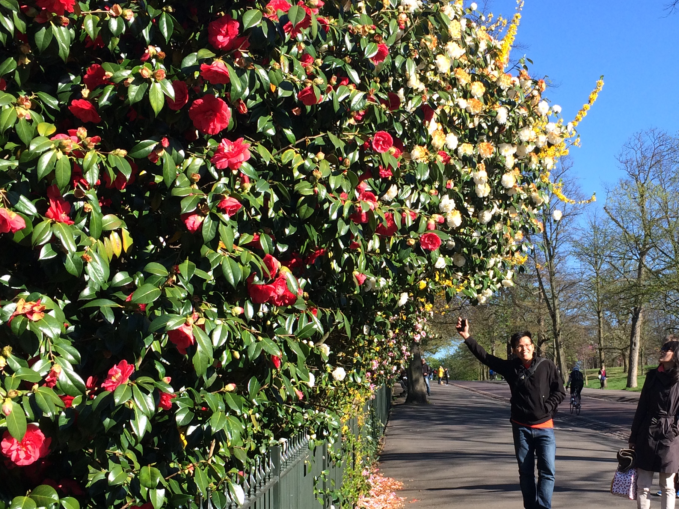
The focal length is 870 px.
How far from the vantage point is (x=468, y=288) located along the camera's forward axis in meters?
6.27

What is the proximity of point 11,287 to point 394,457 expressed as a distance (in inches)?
497

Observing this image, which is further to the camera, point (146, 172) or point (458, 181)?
point (458, 181)

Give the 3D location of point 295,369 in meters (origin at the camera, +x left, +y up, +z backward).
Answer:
(0.13, -0.36, -2.75)

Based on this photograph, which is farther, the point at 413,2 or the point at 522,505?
the point at 522,505

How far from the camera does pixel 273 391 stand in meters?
3.42

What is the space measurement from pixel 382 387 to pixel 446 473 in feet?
10.7

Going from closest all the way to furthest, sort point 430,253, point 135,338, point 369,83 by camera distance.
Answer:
1. point 135,338
2. point 369,83
3. point 430,253

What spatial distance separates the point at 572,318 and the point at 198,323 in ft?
180

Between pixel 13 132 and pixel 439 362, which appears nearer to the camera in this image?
pixel 13 132

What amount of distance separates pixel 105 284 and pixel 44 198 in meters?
0.33

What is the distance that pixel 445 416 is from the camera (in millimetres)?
25066

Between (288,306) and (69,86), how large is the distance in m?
0.92

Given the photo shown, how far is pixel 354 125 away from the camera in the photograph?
3204 millimetres

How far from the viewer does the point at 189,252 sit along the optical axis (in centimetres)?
260

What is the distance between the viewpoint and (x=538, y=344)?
1182 cm

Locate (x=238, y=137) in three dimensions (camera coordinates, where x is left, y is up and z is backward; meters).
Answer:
(0.33, 0.39, -2.98)

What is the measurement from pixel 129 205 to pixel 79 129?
0.32 m

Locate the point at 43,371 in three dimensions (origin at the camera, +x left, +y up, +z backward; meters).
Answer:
(0.71, -0.28, -2.20)

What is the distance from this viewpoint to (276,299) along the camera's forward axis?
8.76ft

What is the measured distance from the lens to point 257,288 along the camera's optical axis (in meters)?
2.66

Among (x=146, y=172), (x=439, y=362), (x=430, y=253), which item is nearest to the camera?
(x=146, y=172)

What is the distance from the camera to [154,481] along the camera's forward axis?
252 cm
